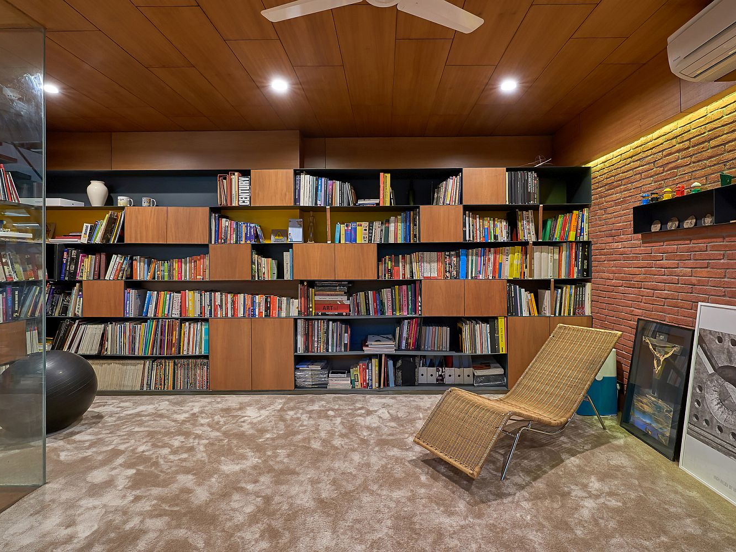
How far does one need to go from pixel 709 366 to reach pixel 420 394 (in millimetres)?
2287

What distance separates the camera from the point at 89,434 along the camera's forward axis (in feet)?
9.82

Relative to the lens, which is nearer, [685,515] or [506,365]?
[685,515]

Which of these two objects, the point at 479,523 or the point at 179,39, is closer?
the point at 479,523

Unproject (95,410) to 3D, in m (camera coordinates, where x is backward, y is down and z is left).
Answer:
(-3.51, 1.21, 2.45)

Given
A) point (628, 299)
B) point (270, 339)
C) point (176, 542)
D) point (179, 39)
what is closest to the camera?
point (176, 542)

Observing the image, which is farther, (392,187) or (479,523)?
(392,187)

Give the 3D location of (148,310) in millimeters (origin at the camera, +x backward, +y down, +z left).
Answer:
(-3982, 352, 2242)

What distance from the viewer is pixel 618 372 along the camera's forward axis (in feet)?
11.3

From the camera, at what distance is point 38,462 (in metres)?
2.25

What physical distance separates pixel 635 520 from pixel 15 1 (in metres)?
4.18

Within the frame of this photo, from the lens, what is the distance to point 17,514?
200 cm

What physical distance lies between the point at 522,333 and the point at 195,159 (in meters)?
3.83

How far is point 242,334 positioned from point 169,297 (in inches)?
33.0

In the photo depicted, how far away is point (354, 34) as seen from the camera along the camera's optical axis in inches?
94.3

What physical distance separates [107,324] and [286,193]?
7.30 ft

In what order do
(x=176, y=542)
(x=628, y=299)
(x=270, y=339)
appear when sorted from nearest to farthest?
(x=176, y=542), (x=628, y=299), (x=270, y=339)

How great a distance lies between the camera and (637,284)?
322 cm

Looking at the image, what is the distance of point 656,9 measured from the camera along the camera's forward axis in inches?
85.5

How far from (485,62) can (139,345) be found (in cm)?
398

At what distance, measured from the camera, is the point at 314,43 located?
2.49m

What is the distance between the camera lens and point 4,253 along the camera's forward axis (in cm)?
205

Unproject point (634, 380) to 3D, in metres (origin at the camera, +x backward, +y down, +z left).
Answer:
(-3.04, 0.81, -2.05)
